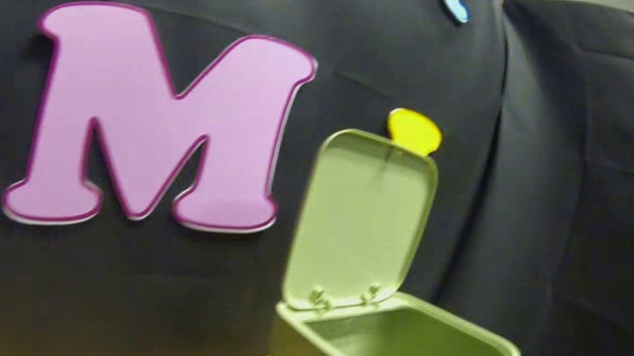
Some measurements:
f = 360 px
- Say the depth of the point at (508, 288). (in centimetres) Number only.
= 80.2
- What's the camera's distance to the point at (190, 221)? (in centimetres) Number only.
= 42.2
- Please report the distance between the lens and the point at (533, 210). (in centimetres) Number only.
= 81.1
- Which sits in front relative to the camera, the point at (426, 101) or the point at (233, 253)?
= point at (233, 253)
